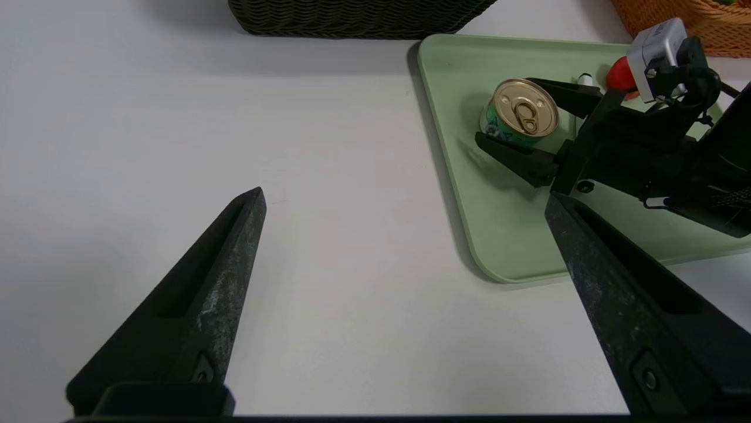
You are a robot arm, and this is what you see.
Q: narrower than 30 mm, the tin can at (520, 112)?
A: No
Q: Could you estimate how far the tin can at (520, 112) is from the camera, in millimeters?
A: Depth: 344 mm.
